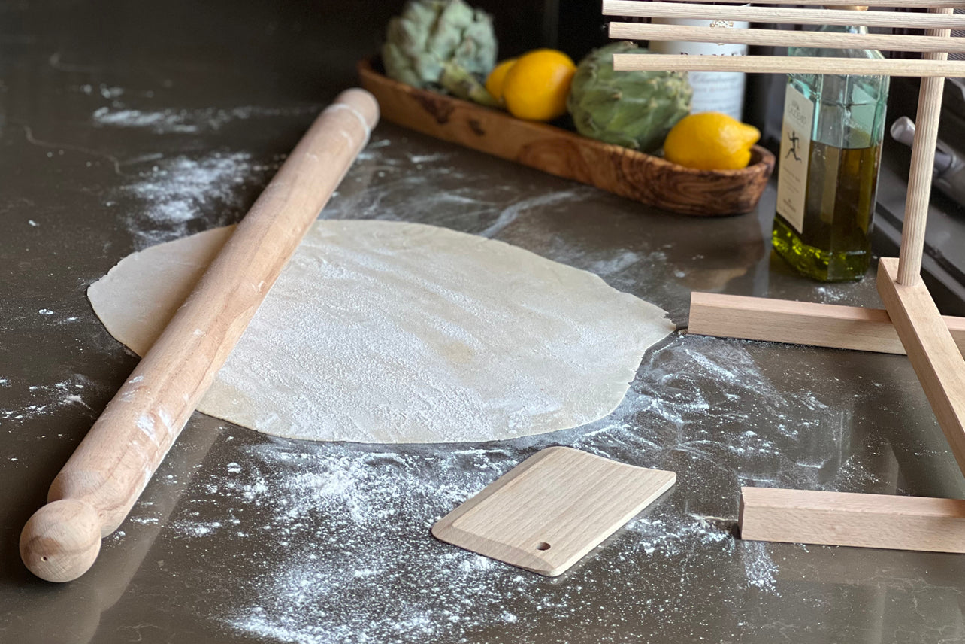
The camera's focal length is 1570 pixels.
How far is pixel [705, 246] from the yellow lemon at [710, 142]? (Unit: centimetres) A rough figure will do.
9cm
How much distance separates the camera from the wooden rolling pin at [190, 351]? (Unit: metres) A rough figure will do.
1.03m
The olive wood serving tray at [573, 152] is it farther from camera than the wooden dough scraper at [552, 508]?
yes
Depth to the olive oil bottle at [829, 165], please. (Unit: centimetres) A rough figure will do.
118cm
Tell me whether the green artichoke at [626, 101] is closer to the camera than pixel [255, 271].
no
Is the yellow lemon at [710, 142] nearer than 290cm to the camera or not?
yes
